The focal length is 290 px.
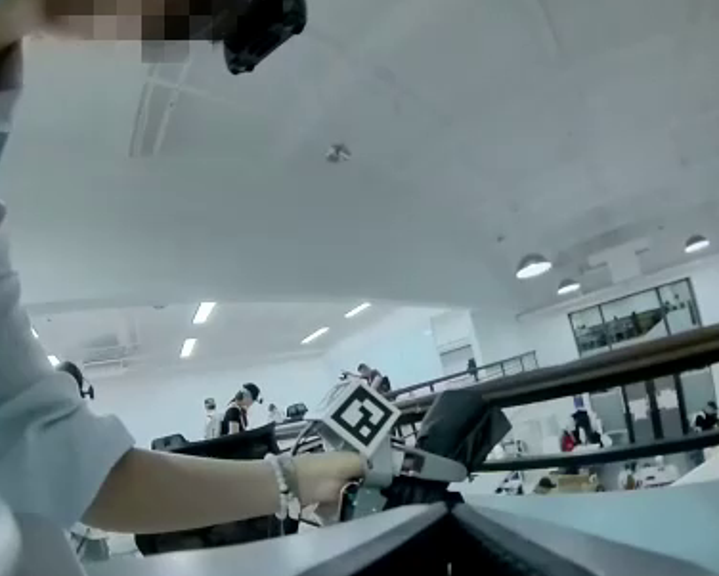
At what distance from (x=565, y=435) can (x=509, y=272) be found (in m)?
4.601

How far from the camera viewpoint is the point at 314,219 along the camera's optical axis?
3.431 meters

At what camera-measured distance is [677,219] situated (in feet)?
12.019

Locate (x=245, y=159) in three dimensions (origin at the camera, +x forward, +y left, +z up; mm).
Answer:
(3070, 1197, 1320)

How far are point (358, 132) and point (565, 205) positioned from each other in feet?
11.702

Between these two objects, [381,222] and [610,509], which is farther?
[381,222]

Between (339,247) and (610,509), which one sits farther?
(339,247)

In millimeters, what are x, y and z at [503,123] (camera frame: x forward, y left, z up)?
(2936, -1484, 1974)

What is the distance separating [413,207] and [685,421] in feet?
27.125

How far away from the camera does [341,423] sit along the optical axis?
0.950ft

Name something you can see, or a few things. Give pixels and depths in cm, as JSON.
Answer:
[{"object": "umbrella", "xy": [457, 425], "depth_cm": 34.5}]

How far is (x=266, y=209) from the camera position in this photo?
3120 millimetres

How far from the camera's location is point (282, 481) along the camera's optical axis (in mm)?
270

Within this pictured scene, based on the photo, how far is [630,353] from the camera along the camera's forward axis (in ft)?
1.296

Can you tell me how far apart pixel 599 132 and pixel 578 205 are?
5.402 feet

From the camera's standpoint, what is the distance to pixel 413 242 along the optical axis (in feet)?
14.185

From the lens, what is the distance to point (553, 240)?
503.8 cm

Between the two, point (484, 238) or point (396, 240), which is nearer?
point (396, 240)
